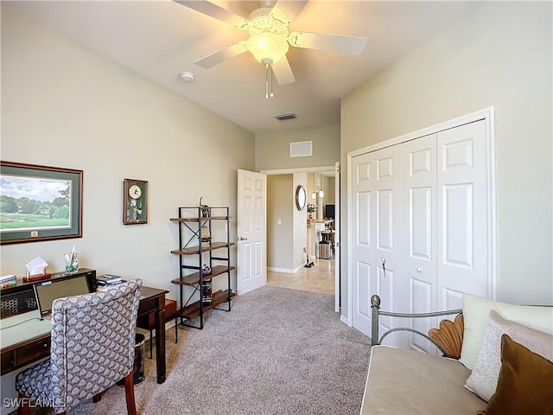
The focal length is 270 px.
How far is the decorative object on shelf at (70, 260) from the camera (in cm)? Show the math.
Endpoints: (73, 246), (74, 271)
Actual size ≈ 20.1 cm
Size in pixels = √((74 − 73)² + (271 − 246)²) = 25 px
Depth = focal length × actual size ÷ size in pixels = 270 × 20.1 ÷ 25 = 217.1 cm
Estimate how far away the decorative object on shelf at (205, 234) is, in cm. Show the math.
Endpoints: (206, 225), (206, 245)
Actual size ≈ 28.2 cm
Size in pixels = 245 − 225 = 20 px
Depth = focal length × actual size ÷ size in pixels = 270 × 28.2 ÷ 20 = 380.7 cm
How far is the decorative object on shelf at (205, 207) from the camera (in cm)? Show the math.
Endpoints: (202, 196), (206, 217)
Actual size ≈ 28.9 cm
Size in pixels = √((206 − 202)² + (217 − 196)²) = 21 px
Depth = focal length × actual size ÷ size in pixels = 270 × 28.9 ÷ 21 = 371.6 cm
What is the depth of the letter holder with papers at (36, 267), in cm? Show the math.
Endpoints: (25, 265), (48, 265)
Actual size ≈ 15.9 cm
Size in pixels = 48 − 25 = 23 px
Depth = focal length × actual size ÷ size in pixels = 270 × 15.9 ÷ 23 = 186.7 cm
